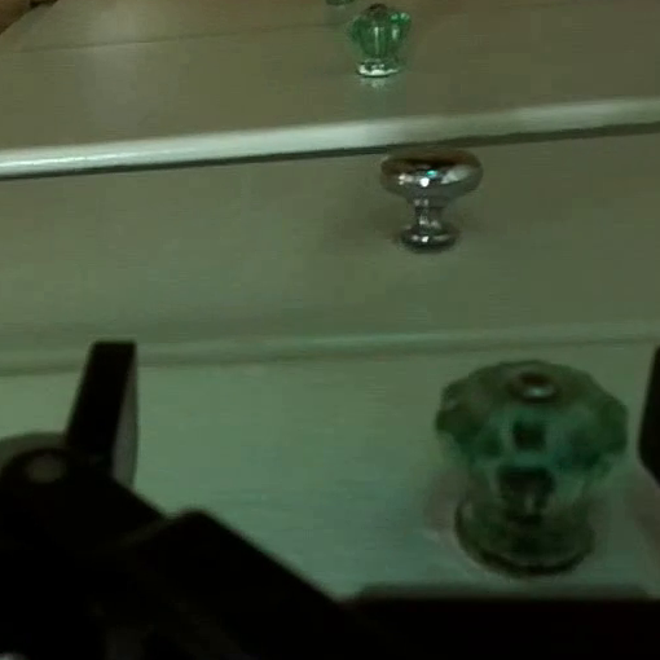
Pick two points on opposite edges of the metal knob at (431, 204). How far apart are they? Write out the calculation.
Real span ≈ 3.1 cm
Endpoints: (431, 150), (431, 250)
Span in pixels = 250 - 150 = 100 px
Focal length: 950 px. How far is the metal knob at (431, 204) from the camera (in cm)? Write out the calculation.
Depth = focal length * real span / span in pixels = 950 * 3.1 / 100 = 29.4 cm
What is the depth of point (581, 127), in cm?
38.7
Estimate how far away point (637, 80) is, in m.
0.408
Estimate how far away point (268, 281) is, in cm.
28.4
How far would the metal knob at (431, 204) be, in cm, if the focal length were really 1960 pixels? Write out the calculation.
Depth = focal length * real span / span in pixels = 1960 * 3.1 / 100 = 60.8 cm
